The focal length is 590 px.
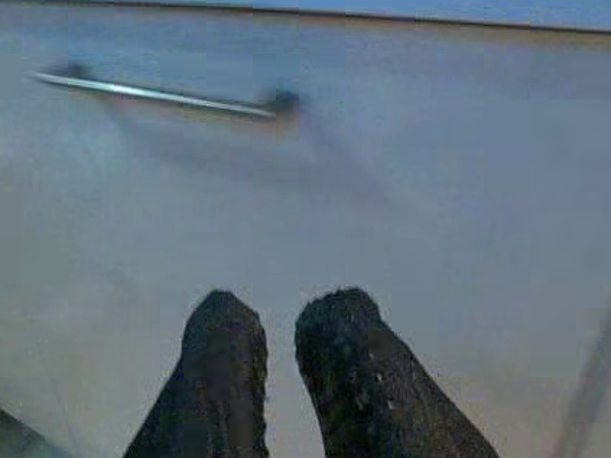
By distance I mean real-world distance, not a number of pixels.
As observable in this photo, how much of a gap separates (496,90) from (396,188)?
7.6cm

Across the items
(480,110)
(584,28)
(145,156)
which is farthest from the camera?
(145,156)

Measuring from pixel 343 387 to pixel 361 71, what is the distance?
0.251m

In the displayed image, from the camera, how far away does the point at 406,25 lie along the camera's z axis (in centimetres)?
28.2

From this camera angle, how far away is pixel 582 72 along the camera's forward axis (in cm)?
25.8

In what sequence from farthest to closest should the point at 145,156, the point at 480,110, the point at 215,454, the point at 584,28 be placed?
the point at 145,156 → the point at 480,110 → the point at 584,28 → the point at 215,454

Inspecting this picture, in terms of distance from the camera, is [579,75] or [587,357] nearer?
[579,75]

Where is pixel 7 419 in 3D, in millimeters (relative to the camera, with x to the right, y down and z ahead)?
(-498, 319, 919)

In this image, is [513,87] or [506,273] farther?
[506,273]

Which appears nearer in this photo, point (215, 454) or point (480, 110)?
point (215, 454)

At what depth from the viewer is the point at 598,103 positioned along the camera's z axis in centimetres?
26.2

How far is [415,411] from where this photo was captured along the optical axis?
0.069m

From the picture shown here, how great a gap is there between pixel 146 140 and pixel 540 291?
0.273m

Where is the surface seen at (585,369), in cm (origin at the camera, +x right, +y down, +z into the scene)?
(15.3, 7.8, 33.1)

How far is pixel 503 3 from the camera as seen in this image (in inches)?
10.04

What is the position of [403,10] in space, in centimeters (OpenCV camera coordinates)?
(4.4, -10.0, 27.7)

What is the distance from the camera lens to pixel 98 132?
43.5 cm

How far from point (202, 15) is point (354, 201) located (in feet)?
0.455

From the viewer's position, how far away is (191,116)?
378mm

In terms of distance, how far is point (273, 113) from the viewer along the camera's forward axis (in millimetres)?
338

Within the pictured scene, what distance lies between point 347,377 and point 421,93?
241 mm

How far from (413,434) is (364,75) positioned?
0.262 meters

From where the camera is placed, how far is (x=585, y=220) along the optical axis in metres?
0.290
